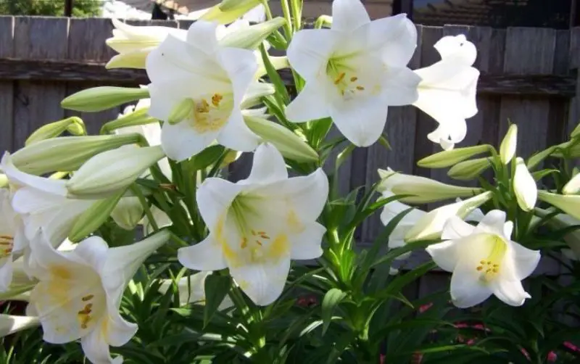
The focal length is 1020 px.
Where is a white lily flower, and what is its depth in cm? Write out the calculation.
Location: (260, 225)
Endpoints: (220, 269), (318, 169)
Size in the image = √((318 − 220)² + (269 − 169)²) = 140 px
True size ≈ 13.1 cm
Distance from the camera = focal length × true size ÷ size in the image = 1020 × 13.1 ÷ 140 = 95.4 cm
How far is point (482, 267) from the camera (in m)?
1.13
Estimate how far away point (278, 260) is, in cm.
95.7
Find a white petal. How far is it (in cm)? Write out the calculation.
Location: (262, 280)
Endpoints: (238, 283), (287, 276)
Size in the image = √((287 − 238)² + (283 − 276)²) = 49 px
True size ≈ 4.6 cm
Distance from the camera = focal length × true size ÷ size in the image = 1020 × 4.6 ÷ 49 = 95.8 cm
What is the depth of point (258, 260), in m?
0.96
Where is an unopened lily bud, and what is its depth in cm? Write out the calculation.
Location: (67, 152)
Endpoints: (13, 162), (141, 136)
Size in the image = √((141 − 13)² + (162 − 136)²) = 131 px
True size ≈ 12.4 cm
Distance from the camera = focal length × true size ÷ size in the image = 1020 × 12.4 ÷ 131 = 96.5 cm
